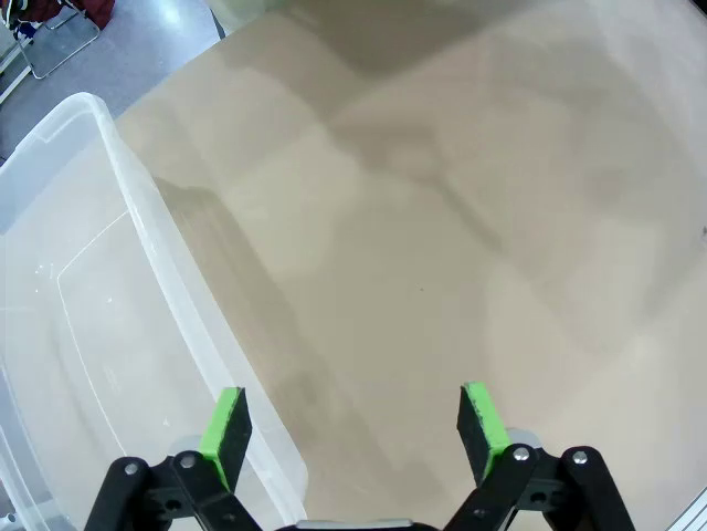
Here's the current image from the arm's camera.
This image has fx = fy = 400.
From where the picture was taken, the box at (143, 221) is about 19.3 centimeters away.
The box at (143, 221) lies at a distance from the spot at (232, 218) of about 9.7 centimeters.
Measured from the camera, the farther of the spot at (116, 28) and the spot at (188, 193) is the spot at (116, 28).
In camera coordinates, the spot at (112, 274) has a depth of 29.1 centimeters.
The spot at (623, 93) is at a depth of 26.9 centimeters.
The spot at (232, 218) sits 28.7 centimeters from the camera.
